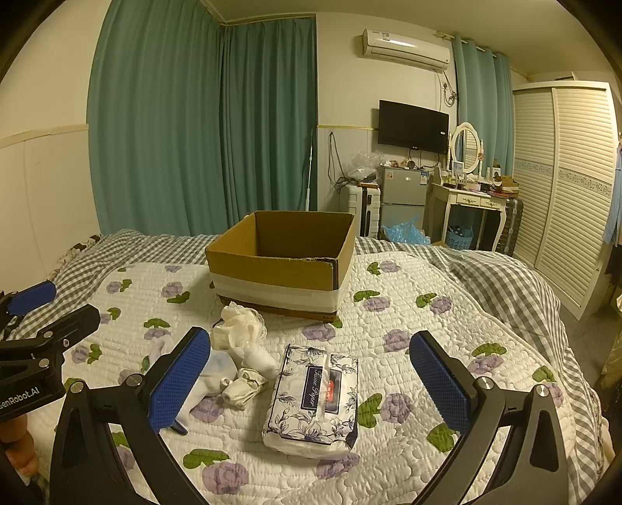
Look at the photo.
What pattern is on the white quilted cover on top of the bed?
Purple flowers with green leaves
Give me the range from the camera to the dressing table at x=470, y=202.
~1749mm
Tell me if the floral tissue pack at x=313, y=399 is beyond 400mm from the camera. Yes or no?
no
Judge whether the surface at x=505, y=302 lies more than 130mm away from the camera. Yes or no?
yes
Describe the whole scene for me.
This is a bedroom seen over a bed, with an open cardboard box, a patterned soft pack and some crumpled pale cloth items lying on the bedding. Black gripper jaws with blue pads reach in from the bottom and left edges. Behind the bed are teal curtains, a wall-mounted TV, an air conditioner, a white vanity table with a mirror, and a white louvered wardrobe.
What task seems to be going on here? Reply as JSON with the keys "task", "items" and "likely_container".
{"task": "probably packing items from the bed into a box", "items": ["patterned soft pack", "crumpled pale cloth items"], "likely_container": "open cardboard box"}
